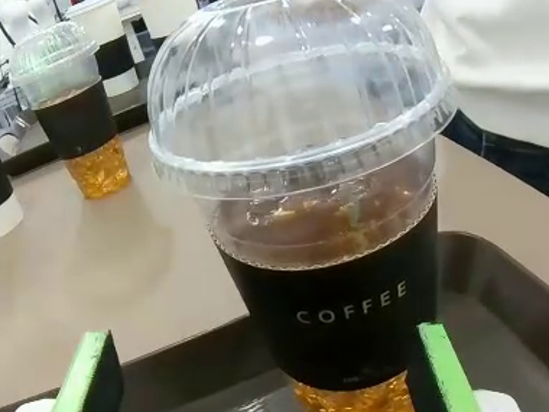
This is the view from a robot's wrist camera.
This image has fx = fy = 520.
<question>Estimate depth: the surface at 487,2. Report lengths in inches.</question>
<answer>15.7 in</answer>
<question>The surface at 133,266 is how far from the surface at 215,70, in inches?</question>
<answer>11.3 in</answer>
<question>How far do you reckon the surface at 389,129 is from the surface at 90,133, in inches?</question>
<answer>16.4 in</answer>
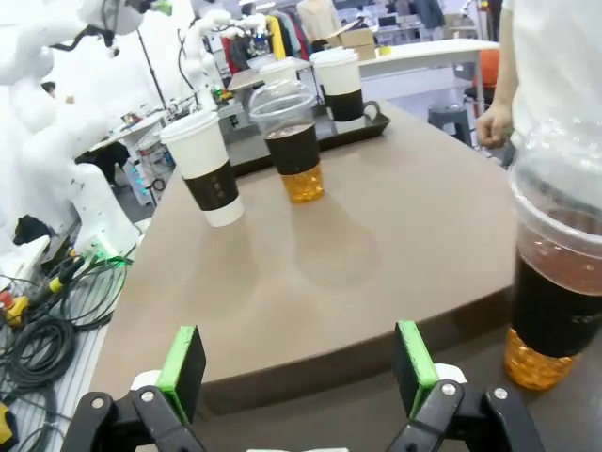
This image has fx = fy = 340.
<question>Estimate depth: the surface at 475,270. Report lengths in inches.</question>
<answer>12.2 in</answer>
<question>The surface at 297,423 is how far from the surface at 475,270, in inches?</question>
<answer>8.7 in</answer>
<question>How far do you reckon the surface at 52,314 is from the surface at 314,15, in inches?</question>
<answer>167.1 in</answer>
